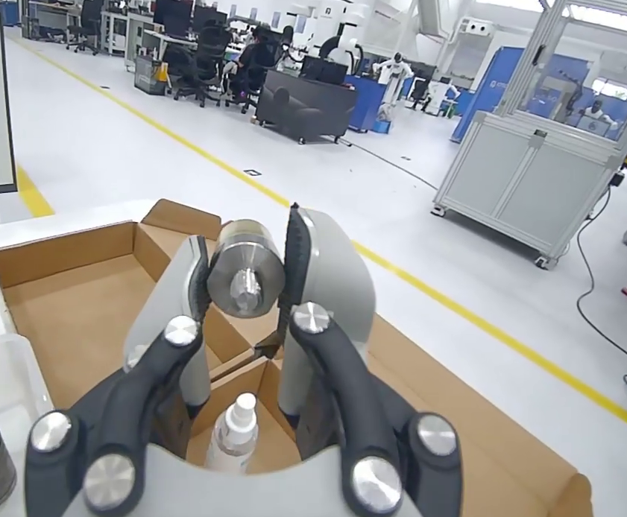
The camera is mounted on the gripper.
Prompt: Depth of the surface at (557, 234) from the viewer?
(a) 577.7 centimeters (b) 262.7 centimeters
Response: (b)

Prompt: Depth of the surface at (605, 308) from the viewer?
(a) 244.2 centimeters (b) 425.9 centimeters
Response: (a)

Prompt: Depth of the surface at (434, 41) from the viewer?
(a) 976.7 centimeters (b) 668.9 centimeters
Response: (b)

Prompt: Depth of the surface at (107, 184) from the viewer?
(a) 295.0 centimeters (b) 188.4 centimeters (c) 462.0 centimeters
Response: (b)

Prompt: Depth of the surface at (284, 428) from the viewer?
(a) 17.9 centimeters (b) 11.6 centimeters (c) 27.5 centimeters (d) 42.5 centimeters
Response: (d)

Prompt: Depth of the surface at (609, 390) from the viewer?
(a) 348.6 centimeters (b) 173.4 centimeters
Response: (b)

